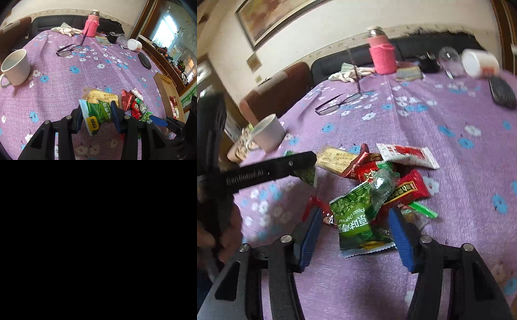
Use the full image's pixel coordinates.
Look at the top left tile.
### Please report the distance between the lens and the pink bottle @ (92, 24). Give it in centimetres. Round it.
35

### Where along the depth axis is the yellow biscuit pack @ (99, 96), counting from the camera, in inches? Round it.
6

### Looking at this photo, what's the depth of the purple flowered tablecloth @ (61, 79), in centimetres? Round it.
17

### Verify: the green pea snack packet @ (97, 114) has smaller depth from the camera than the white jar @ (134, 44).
Yes.

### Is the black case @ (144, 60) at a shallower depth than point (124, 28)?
Yes.

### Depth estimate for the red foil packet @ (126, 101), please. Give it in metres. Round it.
0.16

